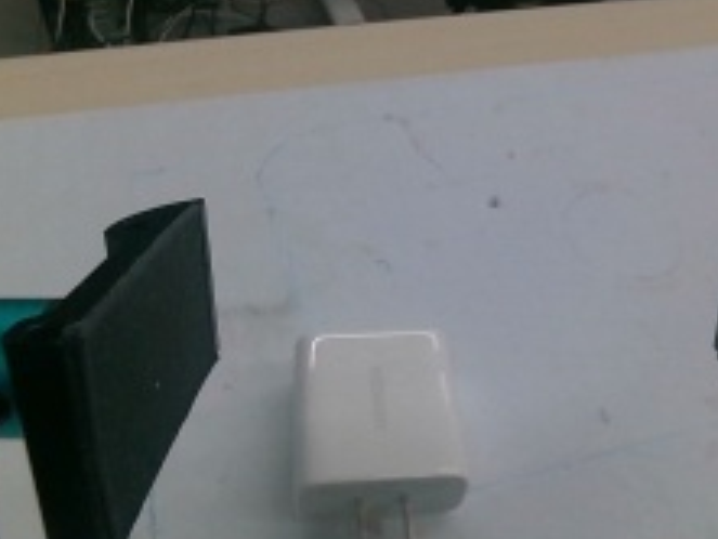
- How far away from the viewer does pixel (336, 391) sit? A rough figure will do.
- 20cm
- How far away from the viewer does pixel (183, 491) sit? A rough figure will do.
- 21cm
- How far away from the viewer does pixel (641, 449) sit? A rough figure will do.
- 22cm
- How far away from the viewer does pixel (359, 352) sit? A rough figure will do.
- 21cm
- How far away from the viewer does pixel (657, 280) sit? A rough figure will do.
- 27cm
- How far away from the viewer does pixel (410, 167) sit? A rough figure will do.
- 31cm
